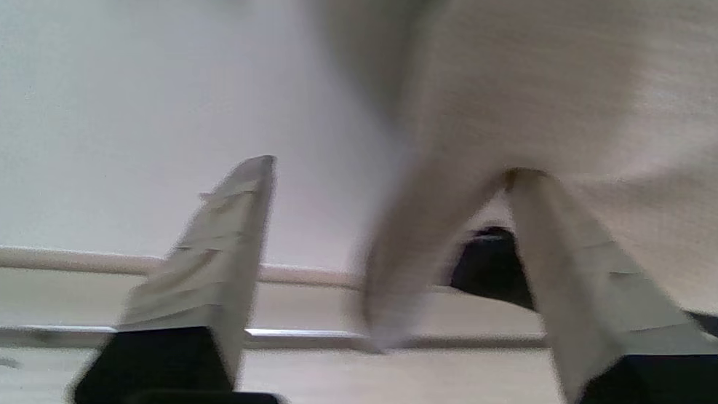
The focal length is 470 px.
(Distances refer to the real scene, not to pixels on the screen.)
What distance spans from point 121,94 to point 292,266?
95 mm

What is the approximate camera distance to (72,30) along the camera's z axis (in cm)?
15.8

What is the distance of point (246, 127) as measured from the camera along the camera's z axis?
185mm

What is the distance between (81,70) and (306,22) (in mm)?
82

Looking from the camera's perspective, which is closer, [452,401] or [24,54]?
[24,54]

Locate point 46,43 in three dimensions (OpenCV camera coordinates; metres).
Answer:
(-0.105, -0.053, 0.156)

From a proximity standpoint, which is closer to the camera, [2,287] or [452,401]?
[2,287]

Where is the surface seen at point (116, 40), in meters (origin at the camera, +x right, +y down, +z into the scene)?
(-0.085, -0.057, 0.164)

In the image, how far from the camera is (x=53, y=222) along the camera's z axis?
16.6 centimetres

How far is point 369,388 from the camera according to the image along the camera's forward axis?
22.3 cm

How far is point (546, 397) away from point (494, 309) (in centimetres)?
6.8

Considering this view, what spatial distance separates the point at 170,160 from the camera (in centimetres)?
17.7

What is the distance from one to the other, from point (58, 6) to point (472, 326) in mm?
222

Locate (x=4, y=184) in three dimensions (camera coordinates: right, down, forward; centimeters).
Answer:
(-12.0, -0.6, 15.8)

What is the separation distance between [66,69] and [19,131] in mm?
26

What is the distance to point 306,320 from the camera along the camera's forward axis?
21.0 cm

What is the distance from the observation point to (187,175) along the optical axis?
180mm

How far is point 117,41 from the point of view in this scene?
0.538ft

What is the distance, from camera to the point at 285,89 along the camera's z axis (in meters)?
0.187
